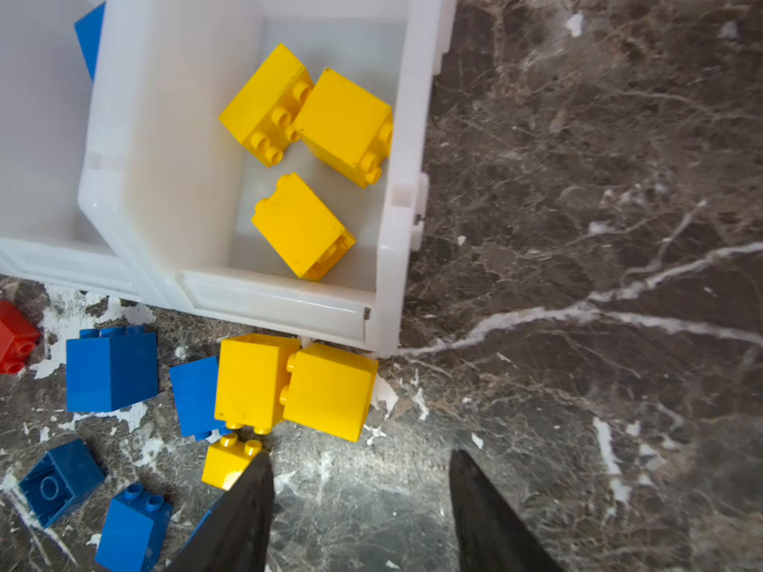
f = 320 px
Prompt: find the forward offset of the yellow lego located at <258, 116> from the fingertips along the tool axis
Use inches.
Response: 4.7

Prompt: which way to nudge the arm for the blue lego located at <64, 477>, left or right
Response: left

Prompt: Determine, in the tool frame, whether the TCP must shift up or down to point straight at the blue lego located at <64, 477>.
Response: down

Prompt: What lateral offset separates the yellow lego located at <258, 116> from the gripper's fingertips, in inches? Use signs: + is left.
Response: 1.9

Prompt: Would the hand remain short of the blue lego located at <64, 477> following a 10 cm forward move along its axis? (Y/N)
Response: N

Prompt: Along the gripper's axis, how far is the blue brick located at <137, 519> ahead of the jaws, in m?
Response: 0.051

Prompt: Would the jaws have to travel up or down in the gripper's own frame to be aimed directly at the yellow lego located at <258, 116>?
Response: up

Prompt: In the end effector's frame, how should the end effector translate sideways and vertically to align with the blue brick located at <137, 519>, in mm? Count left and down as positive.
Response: (130, 114)

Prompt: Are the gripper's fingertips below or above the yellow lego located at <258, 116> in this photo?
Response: below

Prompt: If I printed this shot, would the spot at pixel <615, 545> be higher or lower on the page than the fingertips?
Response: lower

